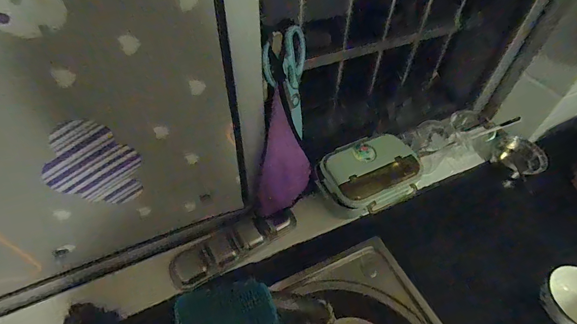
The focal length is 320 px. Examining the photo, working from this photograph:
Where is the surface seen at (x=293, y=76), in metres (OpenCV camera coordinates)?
(0.008, -0.132, 0.500)

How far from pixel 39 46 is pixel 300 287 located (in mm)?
537

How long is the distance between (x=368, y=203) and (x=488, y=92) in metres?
0.514

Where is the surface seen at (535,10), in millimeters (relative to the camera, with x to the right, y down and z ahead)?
(550, -337, 719)

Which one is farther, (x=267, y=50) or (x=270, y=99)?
(x=270, y=99)

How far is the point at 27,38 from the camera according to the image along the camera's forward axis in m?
0.315

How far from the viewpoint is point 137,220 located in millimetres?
572

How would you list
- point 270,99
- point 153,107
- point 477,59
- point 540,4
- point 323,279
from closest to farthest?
point 153,107 → point 270,99 → point 323,279 → point 540,4 → point 477,59

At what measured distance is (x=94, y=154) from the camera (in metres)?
0.444

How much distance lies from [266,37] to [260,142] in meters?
0.186

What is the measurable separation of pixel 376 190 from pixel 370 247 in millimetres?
117

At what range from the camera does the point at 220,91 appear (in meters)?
0.437

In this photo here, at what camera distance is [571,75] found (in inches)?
29.21

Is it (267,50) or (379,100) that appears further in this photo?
(379,100)

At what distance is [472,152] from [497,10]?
0.347 m

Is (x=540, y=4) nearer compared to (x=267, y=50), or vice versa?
(x=267, y=50)

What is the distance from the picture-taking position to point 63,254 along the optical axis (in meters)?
0.545

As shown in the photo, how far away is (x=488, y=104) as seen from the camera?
0.889 metres

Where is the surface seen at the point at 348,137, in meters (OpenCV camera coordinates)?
(0.152, -0.061, 0.814)

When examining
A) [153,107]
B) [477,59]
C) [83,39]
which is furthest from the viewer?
[477,59]

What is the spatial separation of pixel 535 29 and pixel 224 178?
0.782 meters

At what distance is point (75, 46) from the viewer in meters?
0.340

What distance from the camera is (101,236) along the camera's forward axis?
564 millimetres
